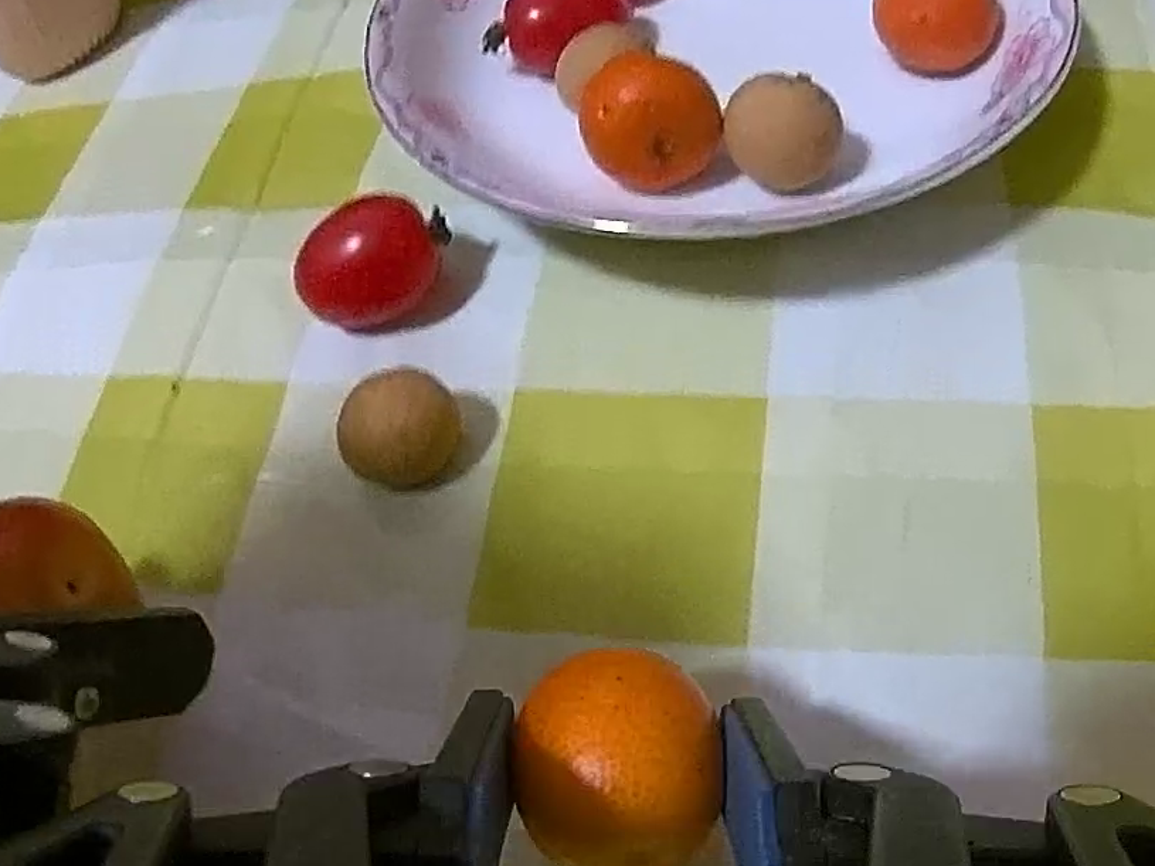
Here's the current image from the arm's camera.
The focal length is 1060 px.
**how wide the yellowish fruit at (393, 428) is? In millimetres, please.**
25

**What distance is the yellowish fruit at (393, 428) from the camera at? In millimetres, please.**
212

